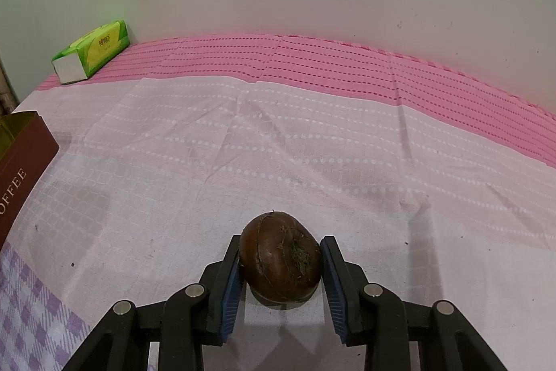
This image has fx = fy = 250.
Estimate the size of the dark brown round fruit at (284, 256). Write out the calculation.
Real size ≈ 3.5 cm
Edges: (239, 259), (321, 255)
Size in pixels = √((321 − 239)² + (259 − 255)²) = 82 px
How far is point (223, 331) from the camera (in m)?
0.06
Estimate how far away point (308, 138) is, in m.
0.18
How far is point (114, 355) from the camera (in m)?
0.04
